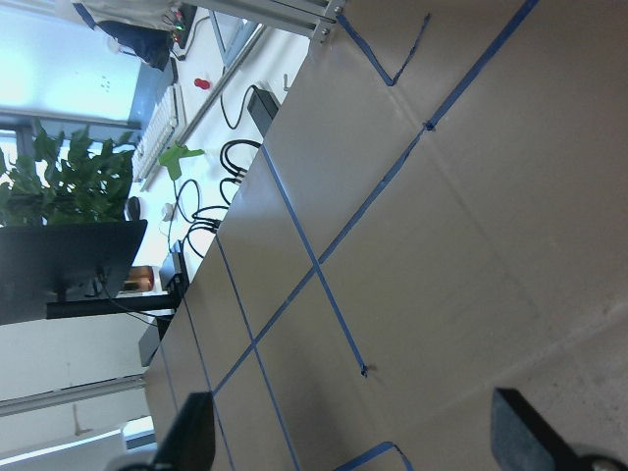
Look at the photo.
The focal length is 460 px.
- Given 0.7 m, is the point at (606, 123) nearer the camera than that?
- yes
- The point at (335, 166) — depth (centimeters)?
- 59.1 cm
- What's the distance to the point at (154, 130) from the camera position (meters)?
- 1.335 m
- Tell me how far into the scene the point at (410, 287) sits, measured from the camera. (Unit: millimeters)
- 493 mm
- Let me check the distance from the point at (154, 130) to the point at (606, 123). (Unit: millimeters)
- 1234 mm
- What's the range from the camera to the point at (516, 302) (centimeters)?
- 39.5 cm
